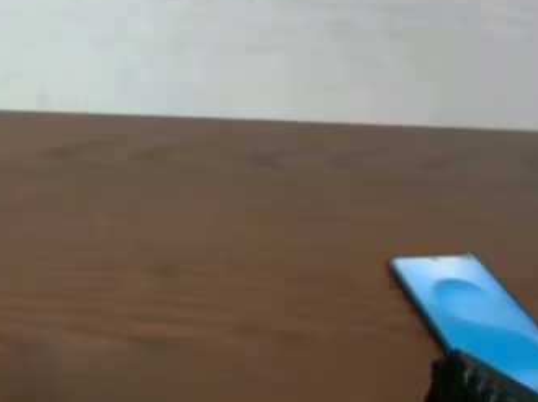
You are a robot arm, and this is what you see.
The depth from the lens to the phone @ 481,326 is 0.352 m.
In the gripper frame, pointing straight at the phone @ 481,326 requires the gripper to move down.
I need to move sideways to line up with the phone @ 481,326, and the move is 0.191 m right.
